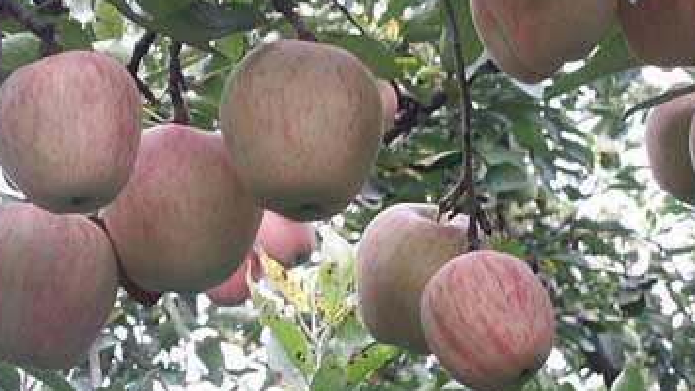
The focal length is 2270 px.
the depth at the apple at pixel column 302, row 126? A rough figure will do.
110 cm.
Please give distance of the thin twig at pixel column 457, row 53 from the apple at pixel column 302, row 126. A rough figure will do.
About 12 cm.
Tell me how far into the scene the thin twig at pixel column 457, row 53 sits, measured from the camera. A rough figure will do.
118 cm from the camera.
